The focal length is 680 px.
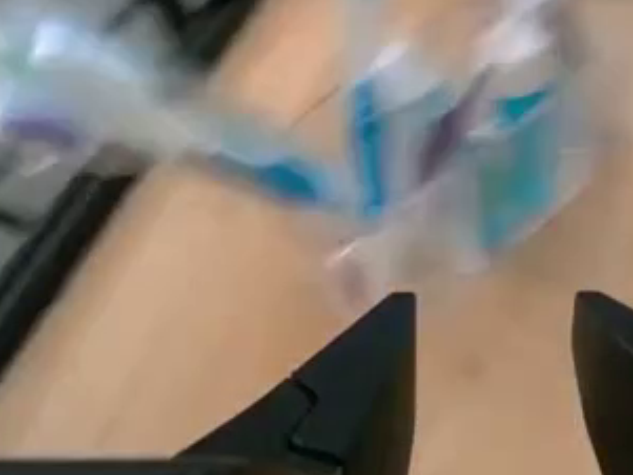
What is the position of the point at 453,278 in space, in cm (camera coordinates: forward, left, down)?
(28.5, -5.8, 1.7)

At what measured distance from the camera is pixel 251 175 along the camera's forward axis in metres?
0.209

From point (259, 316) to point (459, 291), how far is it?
0.086m

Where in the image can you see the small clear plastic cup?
(455, 171)

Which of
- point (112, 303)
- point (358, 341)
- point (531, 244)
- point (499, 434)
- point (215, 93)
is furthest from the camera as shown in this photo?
point (215, 93)

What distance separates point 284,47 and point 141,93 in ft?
0.755

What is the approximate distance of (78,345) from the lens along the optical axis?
0.320 meters

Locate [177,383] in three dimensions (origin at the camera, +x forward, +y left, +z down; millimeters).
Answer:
(296, 55, 59)

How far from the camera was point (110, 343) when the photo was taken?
12.44 inches

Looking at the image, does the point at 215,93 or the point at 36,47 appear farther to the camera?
the point at 215,93

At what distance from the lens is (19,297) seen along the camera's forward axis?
1.064 feet

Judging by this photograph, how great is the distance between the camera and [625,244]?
0.271 metres

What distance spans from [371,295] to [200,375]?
7.7 cm

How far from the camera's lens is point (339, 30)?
1.278ft

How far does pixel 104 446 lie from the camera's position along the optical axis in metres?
0.290

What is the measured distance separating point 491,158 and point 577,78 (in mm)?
49

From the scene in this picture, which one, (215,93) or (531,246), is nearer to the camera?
(531,246)

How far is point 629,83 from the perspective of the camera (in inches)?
12.40
